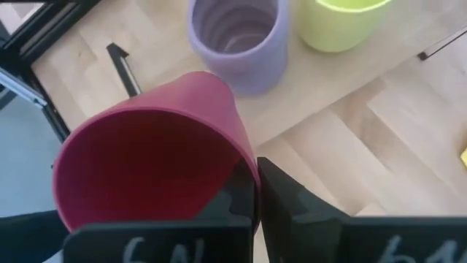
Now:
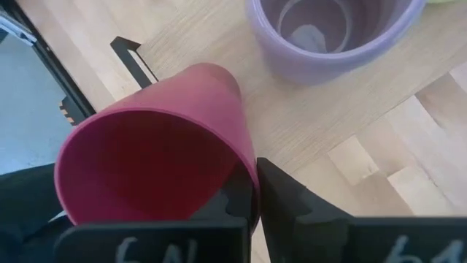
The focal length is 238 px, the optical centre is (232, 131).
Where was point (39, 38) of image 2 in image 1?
[49, 102]
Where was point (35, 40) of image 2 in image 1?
[45, 104]
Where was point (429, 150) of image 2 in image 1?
[383, 188]
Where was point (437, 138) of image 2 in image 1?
[387, 178]
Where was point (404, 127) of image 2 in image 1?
[359, 169]
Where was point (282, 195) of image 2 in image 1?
on the gripper
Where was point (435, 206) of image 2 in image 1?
hidden
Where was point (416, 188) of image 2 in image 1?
hidden
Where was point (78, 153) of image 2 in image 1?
on the gripper
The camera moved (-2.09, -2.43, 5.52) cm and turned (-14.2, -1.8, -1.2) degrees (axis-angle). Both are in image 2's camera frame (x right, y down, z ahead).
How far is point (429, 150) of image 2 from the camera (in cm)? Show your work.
Same point in image 1: (383, 188)
Lens distortion: small
Without the rotation = (383, 188) rotated by (14.2, 1.8, 1.2) degrees = (388, 132)
Parallax in x = 388 - 429 = -41 px
Pixels from centre = 388 - 232 = 156 px
Depth = (focal length * move right - pixels from centre * move ahead) / parallax = (238 * (-2.09) - 156 * 5.52) / (-41) = (-497.42 - 861.12) / (-41) = -1358.54 / (-41) = 33.1 cm
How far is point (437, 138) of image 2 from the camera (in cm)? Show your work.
Same point in image 1: (387, 178)
Lens distortion: small
Without the rotation = (387, 178) rotated by (14.2, 1.8, 1.2) degrees = (394, 122)
Parallax in x = 394 - 437 = -43 px
Pixels from centre = 394 - 232 = 162 px
Depth = (focal length * move right - pixels from centre * move ahead) / parallax = (238 * (-2.09) - 162 * 5.52) / (-43) = (-497.42 - 894.24) / (-43) = -1391.66 / (-43) = 32.4 cm
